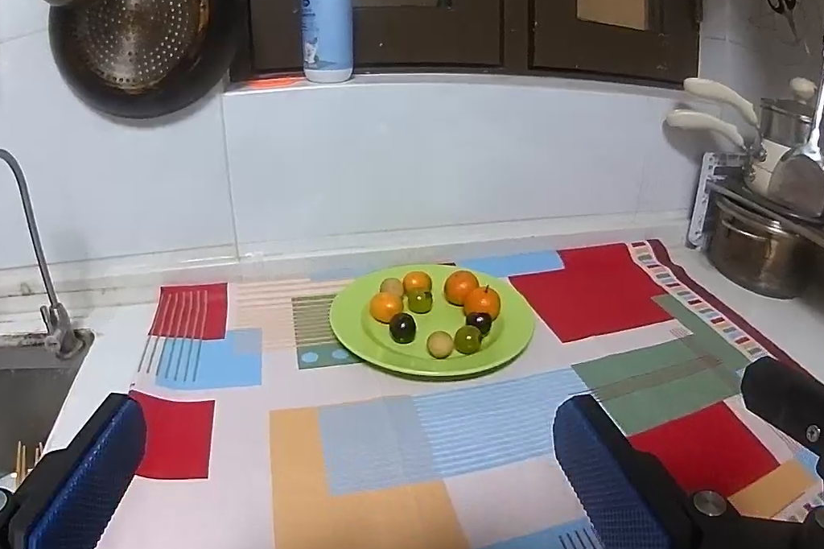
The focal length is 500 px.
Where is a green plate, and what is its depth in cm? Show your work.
Position in the image: (366, 337)
Opposite edges: (331, 311), (533, 330)
Size in the image = √((533 − 331)² + (330 − 311)²) = 203 px
Actual size ≈ 21.4 cm
Distance from the camera = focal length × actual size ÷ size in the image = 500 × 21.4 ÷ 203 = 52.7 cm
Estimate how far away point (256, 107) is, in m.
0.533
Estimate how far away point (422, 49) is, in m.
0.596
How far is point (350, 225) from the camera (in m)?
0.612
